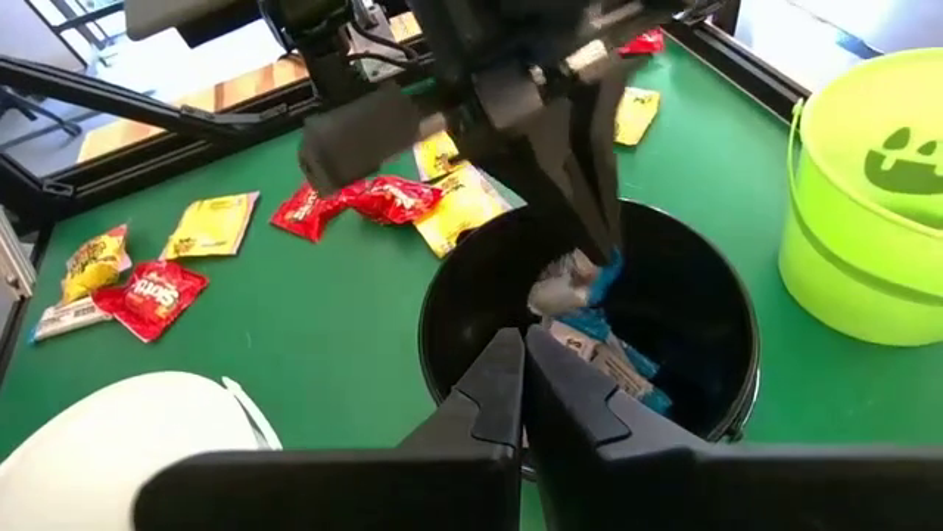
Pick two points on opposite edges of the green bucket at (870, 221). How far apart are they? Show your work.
Physical size ≈ 16.2 cm
Edge pixels: (860, 64), (860, 339)
Size in pixels = 339 - 64 = 275 px
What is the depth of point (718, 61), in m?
0.471
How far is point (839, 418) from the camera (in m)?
0.273
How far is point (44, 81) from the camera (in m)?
0.458
